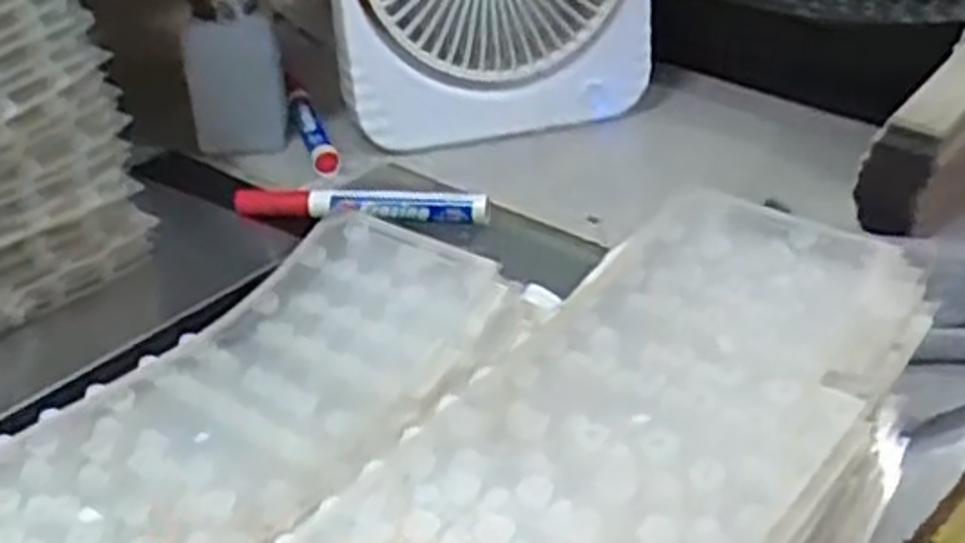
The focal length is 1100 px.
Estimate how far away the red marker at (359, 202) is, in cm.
60.8
